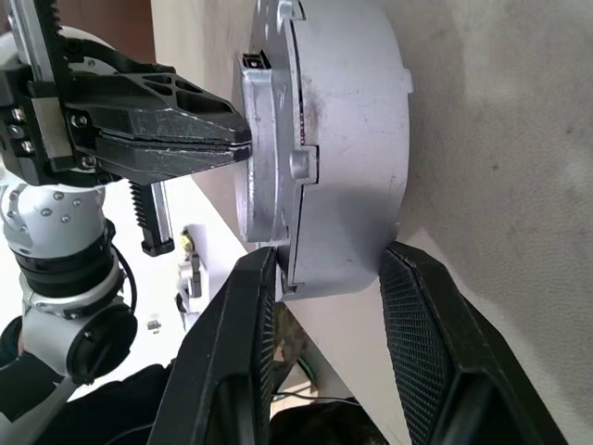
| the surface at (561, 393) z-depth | 8.9 cm. |
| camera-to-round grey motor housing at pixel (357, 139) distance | 7.9 cm. |
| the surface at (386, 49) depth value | 8.1 cm. |
